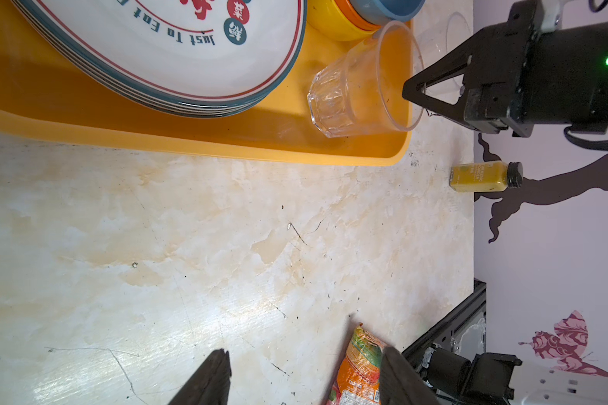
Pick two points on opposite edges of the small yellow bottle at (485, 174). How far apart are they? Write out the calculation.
Real span ~ 5.2 cm
Opposite edges: (485, 161), (487, 191)
Span in the image = sqrt((487 - 485)**2 + (191 - 161)**2) = 30 px
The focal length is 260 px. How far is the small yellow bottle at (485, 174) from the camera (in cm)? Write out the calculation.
Depth = focal length * real span / span in the image = 260 * 5.2 / 30 = 45.1 cm
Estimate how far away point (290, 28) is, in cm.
21.9
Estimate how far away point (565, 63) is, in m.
0.163
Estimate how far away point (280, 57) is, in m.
0.214
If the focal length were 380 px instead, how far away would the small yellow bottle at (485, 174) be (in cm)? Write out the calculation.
Depth = focal length * real span / span in the image = 380 * 5.2 / 30 = 65.9 cm
